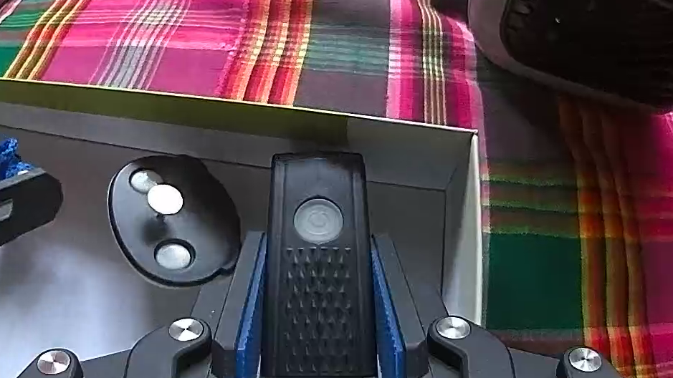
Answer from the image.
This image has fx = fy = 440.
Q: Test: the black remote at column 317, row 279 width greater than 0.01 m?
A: yes
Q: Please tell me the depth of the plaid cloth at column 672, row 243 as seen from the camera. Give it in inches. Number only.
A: 5.0
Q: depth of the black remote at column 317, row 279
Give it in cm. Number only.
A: 10.4
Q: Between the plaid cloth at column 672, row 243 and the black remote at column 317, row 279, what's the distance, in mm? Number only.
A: 144
